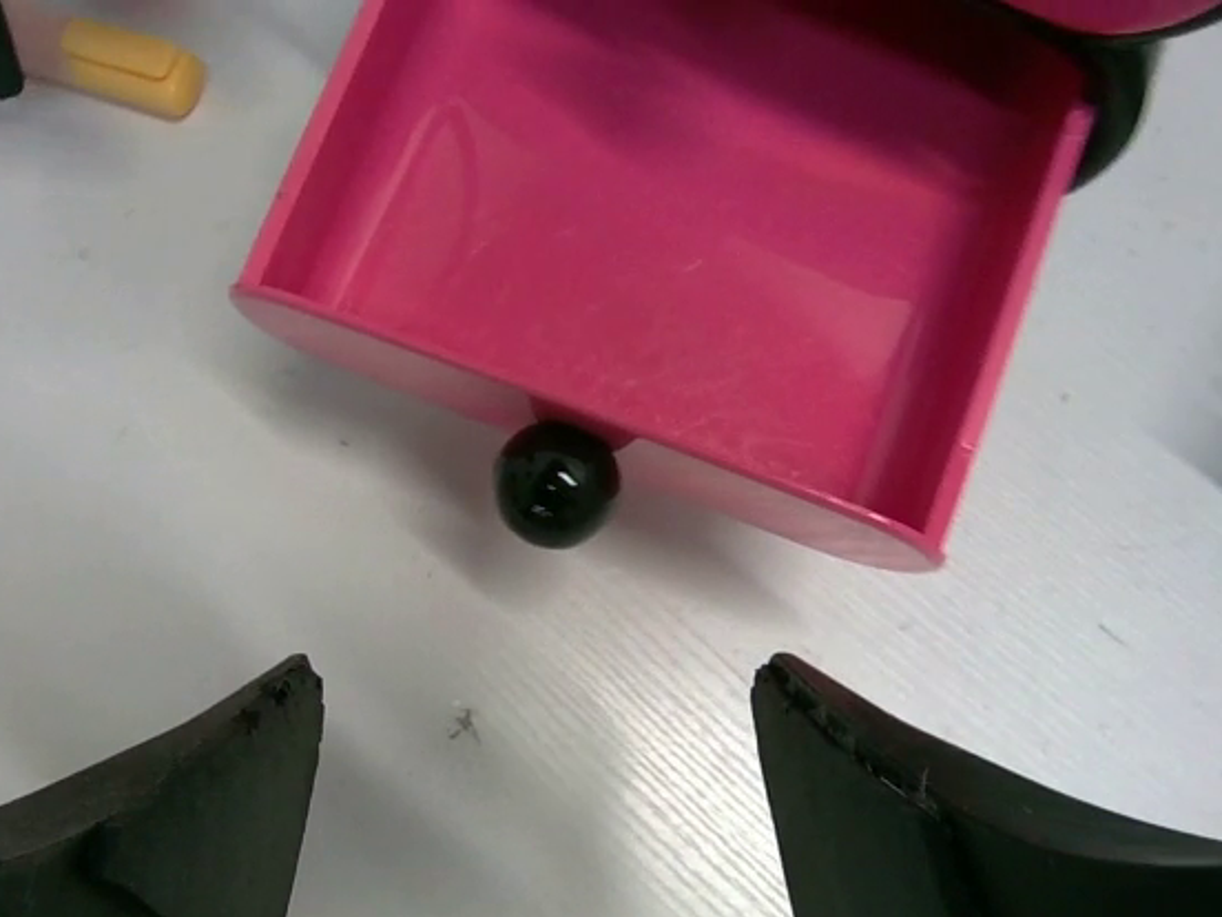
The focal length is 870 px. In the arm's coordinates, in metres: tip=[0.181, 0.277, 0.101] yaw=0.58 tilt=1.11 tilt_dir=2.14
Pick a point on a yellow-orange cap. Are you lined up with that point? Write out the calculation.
Yellow-orange cap: pixel (129, 67)
Where the gripper would land, going straight down: (534, 720)
Offset right in the picture ≈ -0.137 m
Offset up in the picture ≈ 0.219 m
Picture right, in the arm's axes = (cos(yaw), sin(yaw)) = (cos(0.58), sin(0.58)) = (0.836, 0.548)
Picture up, in the arm's axes = (-sin(yaw), cos(yaw)) = (-0.548, 0.836)
Move = offset right × picture right + offset up × picture up = -0.137 × (0.836, 0.548) + 0.219 × (-0.548, 0.836) = (-0.235, 0.108) m
Goal = tip + move = (0.181, 0.277) + (-0.235, 0.108) = (-0.054, 0.385) m
Distance to move = √((-0.235)² + 0.108²) = 0.259 m
Lined up (within 0.02 m)? 0.259 ≥ 0.02, so no
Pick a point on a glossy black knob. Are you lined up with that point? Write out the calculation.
Glossy black knob: pixel (558, 475)
Where the gripper would land, going straight down: (534, 720)
Offset right in the picture ≈ 0.006 m
Offset up in the picture ≈ 0.047 m
Picture right, in the arm's axes = (cos(yaw), sin(yaw)) = (cos(0.58), sin(0.58)) = (0.836, 0.548)
Picture up, in the arm's axes = (-sin(yaw), cos(yaw)) = (-0.548, 0.836)
Move = offset right × picture right + offset up × picture up = 0.006 × (0.836, 0.548) + 0.047 × (-0.548, 0.836) = (-0.021, 0.043) m
Goal = tip + move = (0.181, 0.277) + (-0.021, 0.043) = (0.160, 0.320) m
Distance to move = √((-0.021)² + 0.043²) = 0.048 m
Lined up (within 0.02 m)? 0.048 ≥ 0.02, so no
